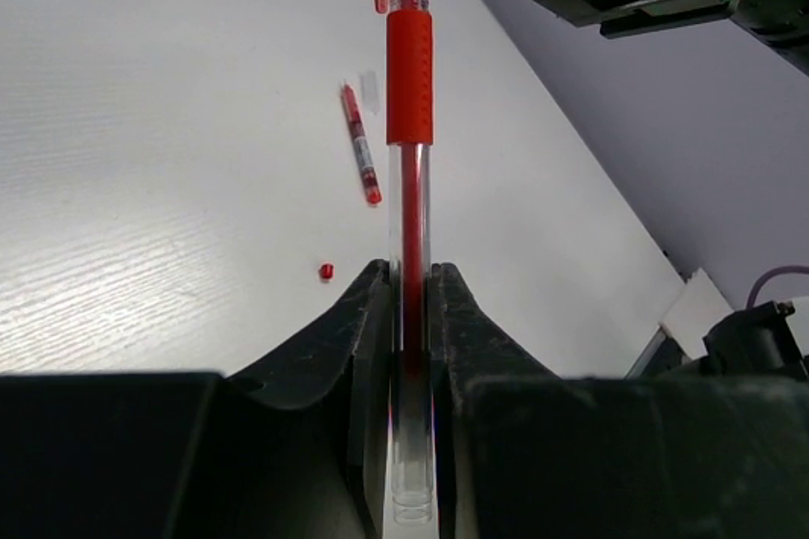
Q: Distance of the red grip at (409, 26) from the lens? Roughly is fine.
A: 13 cm.
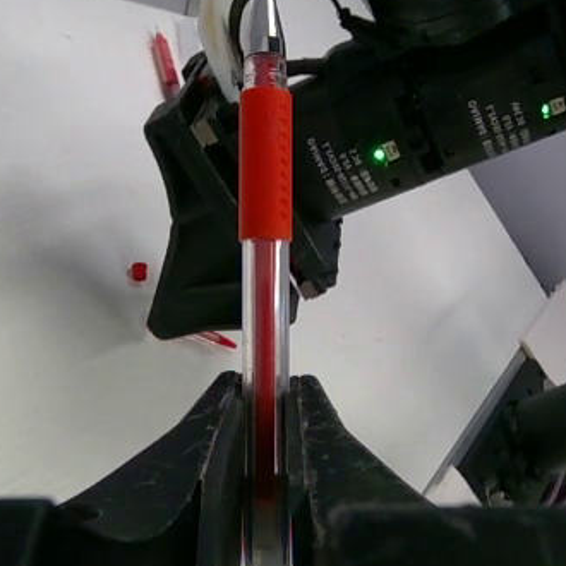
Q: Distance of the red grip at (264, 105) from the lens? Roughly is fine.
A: 13 cm.
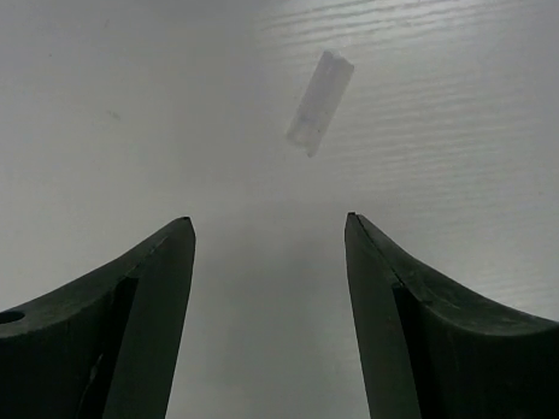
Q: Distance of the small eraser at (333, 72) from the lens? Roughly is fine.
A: 22 cm.
